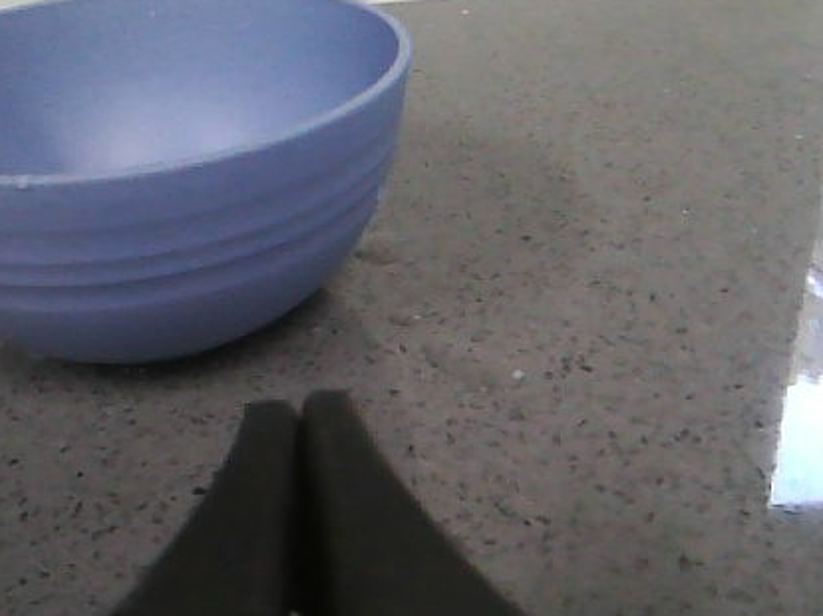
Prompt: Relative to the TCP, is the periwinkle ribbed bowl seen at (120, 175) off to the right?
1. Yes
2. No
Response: 2

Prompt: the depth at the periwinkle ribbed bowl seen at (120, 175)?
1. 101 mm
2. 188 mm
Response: 2

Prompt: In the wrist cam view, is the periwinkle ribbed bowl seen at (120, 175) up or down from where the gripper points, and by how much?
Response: up by 10 mm

